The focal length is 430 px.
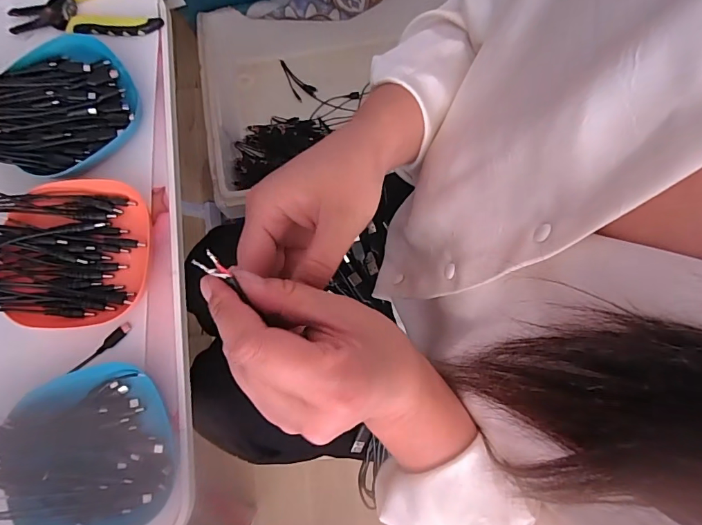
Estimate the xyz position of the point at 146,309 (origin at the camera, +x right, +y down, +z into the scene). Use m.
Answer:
(-0.192, 0.044, 0.407)

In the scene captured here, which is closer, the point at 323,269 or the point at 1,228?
the point at 323,269

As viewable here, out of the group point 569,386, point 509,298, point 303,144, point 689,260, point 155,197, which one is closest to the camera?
point 689,260

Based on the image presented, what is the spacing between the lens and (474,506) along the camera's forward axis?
250 millimetres

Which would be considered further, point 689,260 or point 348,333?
point 348,333

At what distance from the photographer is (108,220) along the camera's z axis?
1.391ft

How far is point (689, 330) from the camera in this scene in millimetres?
154

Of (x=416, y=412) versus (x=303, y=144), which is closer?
(x=416, y=412)

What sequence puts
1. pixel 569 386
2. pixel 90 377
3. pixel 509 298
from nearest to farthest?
pixel 569 386 < pixel 509 298 < pixel 90 377

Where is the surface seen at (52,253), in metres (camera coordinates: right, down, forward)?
(-0.280, -0.009, 0.408)

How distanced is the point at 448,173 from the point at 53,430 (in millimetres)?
388

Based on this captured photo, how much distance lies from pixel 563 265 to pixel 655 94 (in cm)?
8.0

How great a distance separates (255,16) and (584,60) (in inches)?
33.78

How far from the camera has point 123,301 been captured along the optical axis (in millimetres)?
405

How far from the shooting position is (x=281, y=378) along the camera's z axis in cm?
18.3

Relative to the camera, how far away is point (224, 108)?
3.181ft

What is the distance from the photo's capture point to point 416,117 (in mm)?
293

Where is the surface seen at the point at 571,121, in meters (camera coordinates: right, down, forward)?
(0.102, -0.065, 0.196)

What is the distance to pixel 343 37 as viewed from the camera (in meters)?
1.014

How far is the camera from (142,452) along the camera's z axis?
38.1cm

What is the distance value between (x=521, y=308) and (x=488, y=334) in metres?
0.028

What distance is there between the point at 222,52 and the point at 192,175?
28.5 cm

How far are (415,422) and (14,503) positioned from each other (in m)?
0.343
